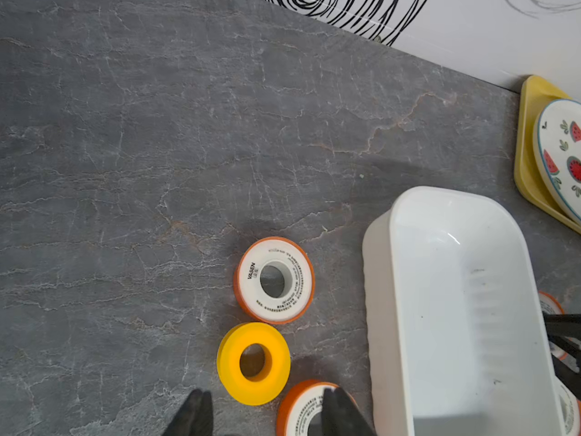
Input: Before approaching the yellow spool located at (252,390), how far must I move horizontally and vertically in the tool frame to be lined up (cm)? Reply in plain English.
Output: The in-plane displacement from the gripper axis to the yellow spool located at (252,390) amounts to 1.1 centimeters to the left and 12.6 centimeters down.
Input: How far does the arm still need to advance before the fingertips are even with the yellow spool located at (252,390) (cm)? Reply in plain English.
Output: The yellow spool located at (252,390) lies ahead of the gripper tips, along the gripper axis, by 9.7 centimeters.
